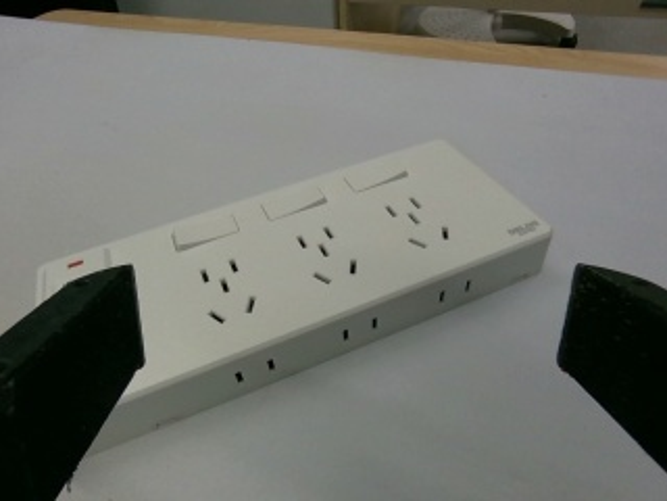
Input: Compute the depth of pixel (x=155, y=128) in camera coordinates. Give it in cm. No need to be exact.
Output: 32 cm
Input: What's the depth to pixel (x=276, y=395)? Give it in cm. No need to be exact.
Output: 17 cm
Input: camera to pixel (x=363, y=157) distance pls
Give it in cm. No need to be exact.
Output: 28 cm
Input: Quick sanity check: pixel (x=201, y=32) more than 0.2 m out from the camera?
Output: yep
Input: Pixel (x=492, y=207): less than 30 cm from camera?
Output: yep
